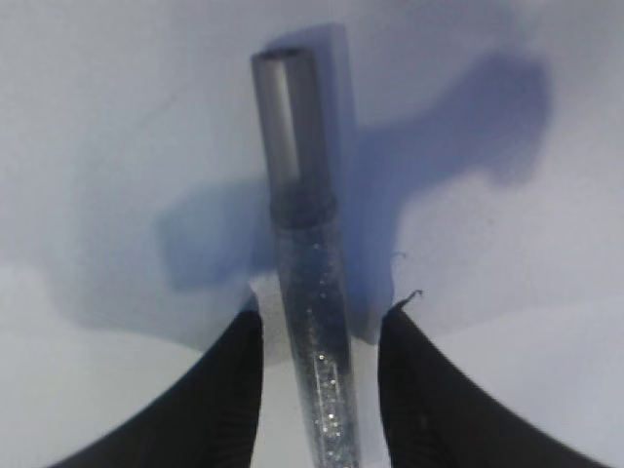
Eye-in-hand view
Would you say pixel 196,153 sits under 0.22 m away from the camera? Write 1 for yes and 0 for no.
1
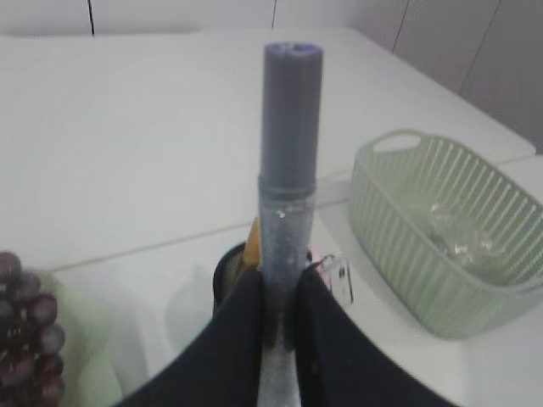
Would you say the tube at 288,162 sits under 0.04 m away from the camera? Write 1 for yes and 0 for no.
0
